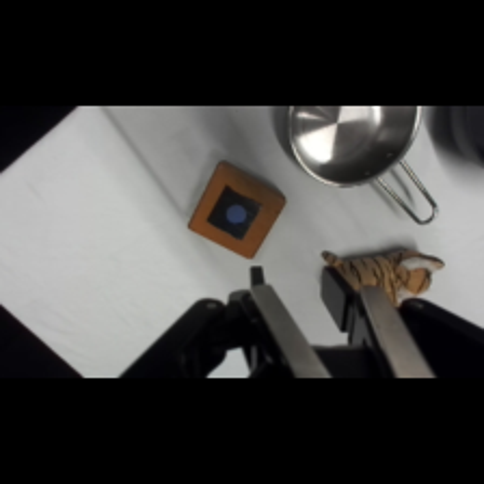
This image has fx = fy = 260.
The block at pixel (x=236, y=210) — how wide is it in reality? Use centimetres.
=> 8.8
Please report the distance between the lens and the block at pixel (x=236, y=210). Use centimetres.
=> 30.5
